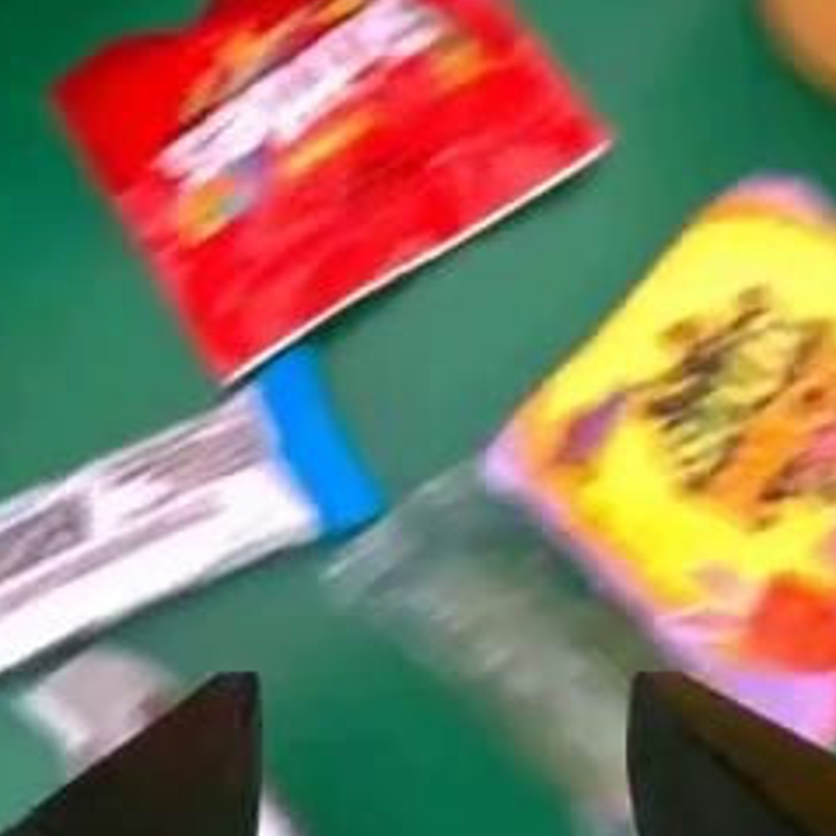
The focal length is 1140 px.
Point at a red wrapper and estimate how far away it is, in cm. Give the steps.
Pixel: (327, 131)
Opposite edges: (135, 236), (507, 6)
Size in the image = sqrt((507 - 135)^2 + (236 - 6)^2) = 437 px
Real size: about 8.4 cm
Depth = focal length * real size / size in the image = 1140 * 8.4 / 437 = 21.9 cm
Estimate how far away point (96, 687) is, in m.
0.201
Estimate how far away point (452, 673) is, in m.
0.194
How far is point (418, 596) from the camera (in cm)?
19.5
